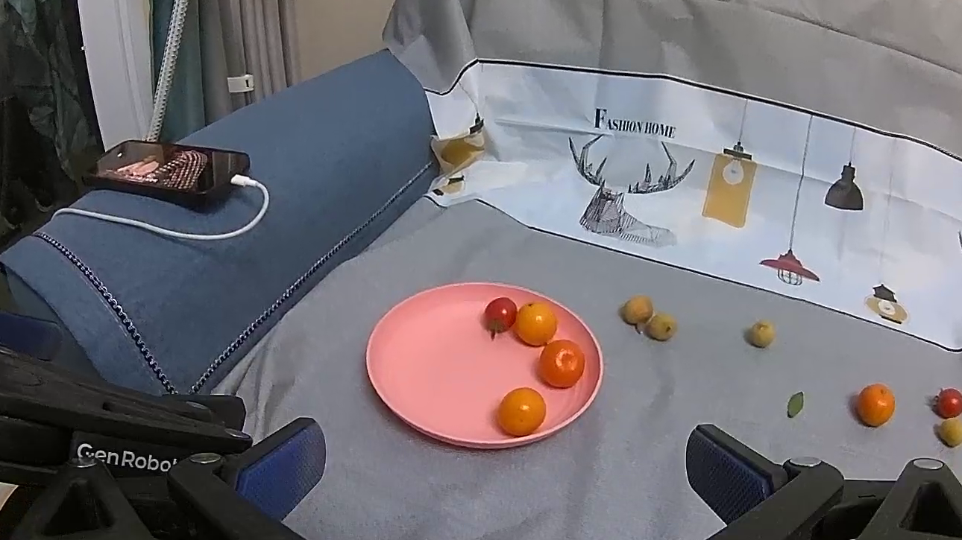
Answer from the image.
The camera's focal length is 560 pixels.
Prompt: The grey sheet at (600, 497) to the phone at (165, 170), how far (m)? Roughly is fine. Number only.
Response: 0.44

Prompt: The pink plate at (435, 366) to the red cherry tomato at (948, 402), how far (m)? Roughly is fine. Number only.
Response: 0.52

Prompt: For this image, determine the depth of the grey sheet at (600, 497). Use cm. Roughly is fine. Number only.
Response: 38

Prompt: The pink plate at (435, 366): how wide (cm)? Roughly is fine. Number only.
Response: 20

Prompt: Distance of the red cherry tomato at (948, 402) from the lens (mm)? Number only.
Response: 429

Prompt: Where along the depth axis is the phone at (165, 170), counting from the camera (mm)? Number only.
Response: 408

